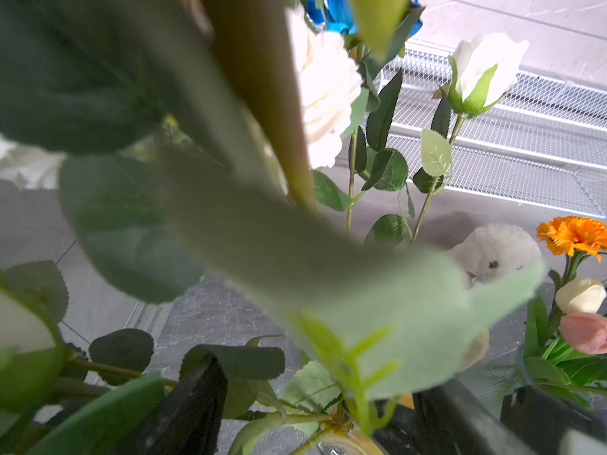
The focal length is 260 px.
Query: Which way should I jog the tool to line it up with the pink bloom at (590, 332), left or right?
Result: The pink bloom at (590, 332)? right.
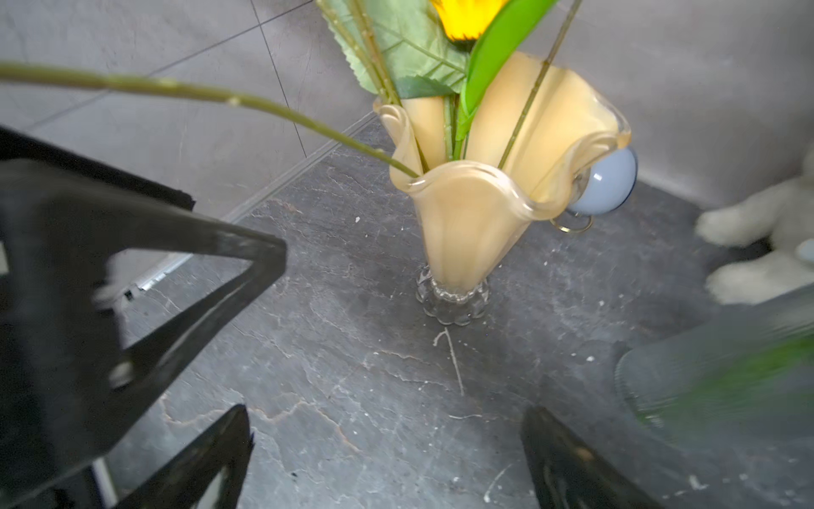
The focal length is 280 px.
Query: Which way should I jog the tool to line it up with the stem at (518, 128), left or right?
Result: The stem at (518, 128)? right.
